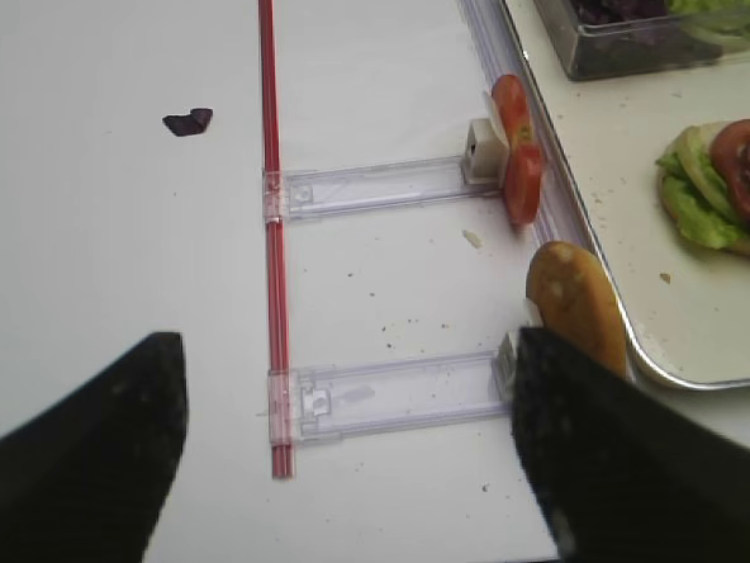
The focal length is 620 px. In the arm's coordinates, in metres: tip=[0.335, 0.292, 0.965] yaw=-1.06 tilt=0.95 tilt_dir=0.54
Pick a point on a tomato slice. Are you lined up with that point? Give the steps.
Tomato slice: at (523, 175)
Going straight down, the gripper lands at: (362, 531)
Offset right in the picture ≈ 0.094 m
Offset up in the picture ≈ 0.171 m
Picture right, in the arm's axes = (cos(yaw), sin(yaw)) = (cos(-1.06), sin(-1.06)) = (0.489, -0.872)
Picture up, in the arm's axes = (-sin(yaw), cos(yaw)) = (0.872, 0.489)
Move = offset right * picture right + offset up * picture up = 0.094 * (0.489, -0.872) + 0.171 * (0.872, 0.489) = (0.195, 0.002) m
Target = tip + move = (0.335, 0.292) + (0.195, 0.002) = (0.530, 0.294) m
Length of the move = sqrt(0.195^2 + 0.002^2) = 0.195 m
Lined up (within 0.02 m)? 0.195 >= 0.02, so no
